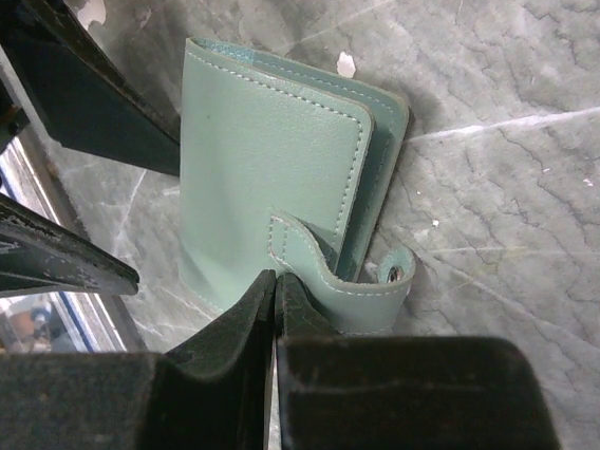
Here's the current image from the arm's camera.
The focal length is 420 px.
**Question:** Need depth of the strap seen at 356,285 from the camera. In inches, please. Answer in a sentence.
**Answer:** From the look of it, the strap seen at 356,285 is 4.9 inches from the camera.

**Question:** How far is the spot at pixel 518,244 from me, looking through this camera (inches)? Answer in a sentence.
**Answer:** Measured from the camera, the spot at pixel 518,244 is 4.4 inches away.

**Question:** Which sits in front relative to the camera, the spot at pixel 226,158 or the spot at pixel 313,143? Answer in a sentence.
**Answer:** Looking at the spot at pixel 226,158 and the spot at pixel 313,143, what sits nearer the lens is the spot at pixel 313,143.

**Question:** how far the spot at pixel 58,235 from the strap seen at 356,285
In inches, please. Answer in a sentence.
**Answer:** Measured in 3D, the distance from the spot at pixel 58,235 to the strap seen at 356,285 is 3.7 inches.

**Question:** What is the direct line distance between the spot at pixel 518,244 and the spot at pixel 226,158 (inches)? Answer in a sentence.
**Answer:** The straight-line distance between the spot at pixel 518,244 and the spot at pixel 226,158 is 3.7 inches.

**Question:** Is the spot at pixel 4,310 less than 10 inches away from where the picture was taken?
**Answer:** no

